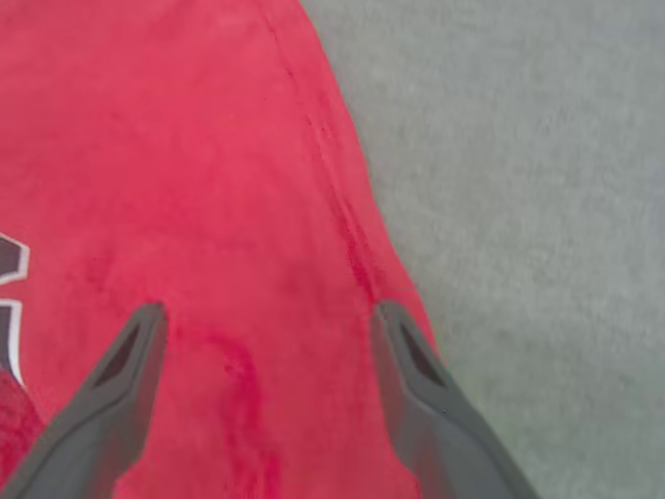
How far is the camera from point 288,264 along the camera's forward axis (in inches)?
7.32

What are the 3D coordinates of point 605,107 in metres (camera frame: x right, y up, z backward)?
(0.107, 0.056, -0.213)

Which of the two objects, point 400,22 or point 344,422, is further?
point 400,22

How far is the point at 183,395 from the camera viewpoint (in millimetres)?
167

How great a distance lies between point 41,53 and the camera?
0.719ft

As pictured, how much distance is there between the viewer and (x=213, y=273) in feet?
0.609

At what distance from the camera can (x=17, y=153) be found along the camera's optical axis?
0.203 meters

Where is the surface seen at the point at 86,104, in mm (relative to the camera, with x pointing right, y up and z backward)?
(-110, 65, -211)

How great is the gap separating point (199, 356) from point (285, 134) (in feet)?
0.301

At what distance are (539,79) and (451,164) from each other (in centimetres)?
5.3

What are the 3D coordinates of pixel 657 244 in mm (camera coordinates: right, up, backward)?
(115, 2, -198)

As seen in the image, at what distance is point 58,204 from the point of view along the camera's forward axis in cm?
19.4

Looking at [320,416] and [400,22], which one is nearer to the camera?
[320,416]

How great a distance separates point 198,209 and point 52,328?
7.0 centimetres

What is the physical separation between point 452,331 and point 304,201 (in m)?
0.071

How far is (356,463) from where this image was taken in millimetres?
165

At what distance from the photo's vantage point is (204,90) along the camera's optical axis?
0.686 feet

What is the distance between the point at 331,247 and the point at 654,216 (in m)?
0.118

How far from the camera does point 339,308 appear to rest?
181mm

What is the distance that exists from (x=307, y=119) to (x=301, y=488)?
13.3 centimetres

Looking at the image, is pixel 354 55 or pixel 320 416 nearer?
pixel 320 416
